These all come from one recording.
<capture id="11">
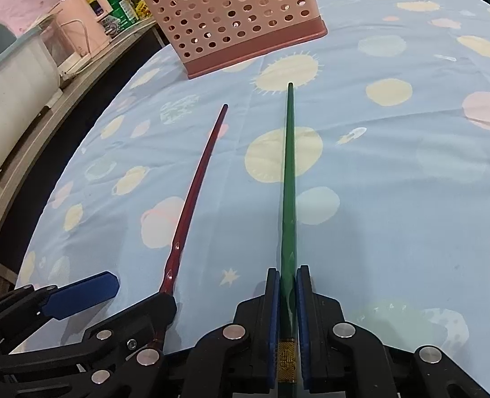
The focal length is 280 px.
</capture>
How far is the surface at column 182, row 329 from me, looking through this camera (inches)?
5.3

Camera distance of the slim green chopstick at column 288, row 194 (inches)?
6.0

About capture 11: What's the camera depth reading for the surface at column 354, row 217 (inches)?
5.2

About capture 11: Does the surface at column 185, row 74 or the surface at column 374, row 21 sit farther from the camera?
surface at column 185, row 74

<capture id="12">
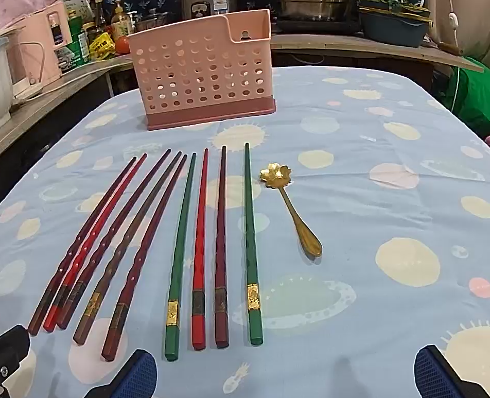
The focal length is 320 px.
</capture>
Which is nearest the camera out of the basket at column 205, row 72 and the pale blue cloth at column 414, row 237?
pale blue cloth

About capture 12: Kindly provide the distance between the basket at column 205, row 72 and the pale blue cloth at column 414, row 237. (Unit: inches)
12.6

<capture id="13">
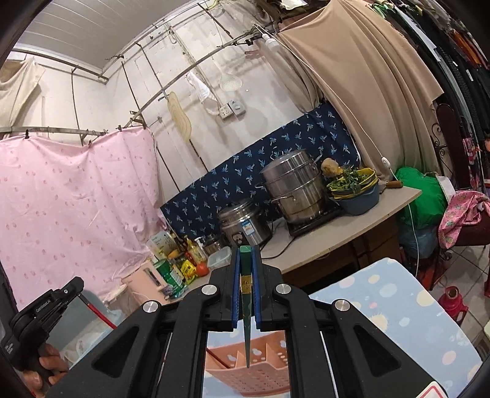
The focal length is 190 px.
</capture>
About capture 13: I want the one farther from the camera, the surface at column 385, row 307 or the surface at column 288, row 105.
surface at column 288, row 105

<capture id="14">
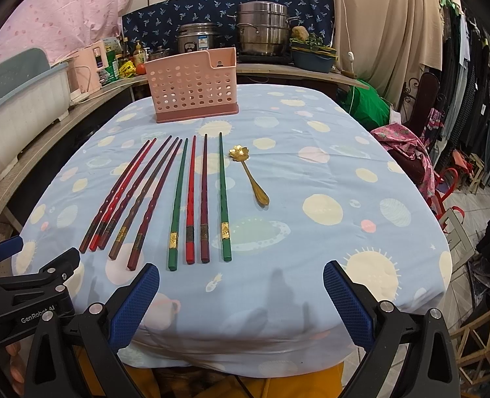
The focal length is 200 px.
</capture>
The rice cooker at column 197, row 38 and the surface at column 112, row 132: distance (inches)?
32.4

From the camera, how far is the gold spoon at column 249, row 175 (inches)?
10.1

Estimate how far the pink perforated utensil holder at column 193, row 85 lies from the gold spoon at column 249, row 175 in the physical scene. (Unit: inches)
9.6

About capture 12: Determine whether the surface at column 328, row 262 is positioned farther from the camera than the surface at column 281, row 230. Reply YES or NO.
NO

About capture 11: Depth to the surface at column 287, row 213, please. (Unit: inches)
5.8

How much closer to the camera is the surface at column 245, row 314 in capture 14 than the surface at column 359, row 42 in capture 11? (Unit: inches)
3.6

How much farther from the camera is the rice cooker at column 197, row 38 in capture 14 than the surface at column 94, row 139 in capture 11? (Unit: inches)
17.5

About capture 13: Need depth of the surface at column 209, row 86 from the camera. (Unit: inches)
47.8

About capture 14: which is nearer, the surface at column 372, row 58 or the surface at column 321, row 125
surface at column 321, row 125

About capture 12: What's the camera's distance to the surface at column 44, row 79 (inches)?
29.7

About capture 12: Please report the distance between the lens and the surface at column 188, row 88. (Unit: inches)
16.1

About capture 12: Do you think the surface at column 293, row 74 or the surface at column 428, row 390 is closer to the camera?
surface at column 428, row 390

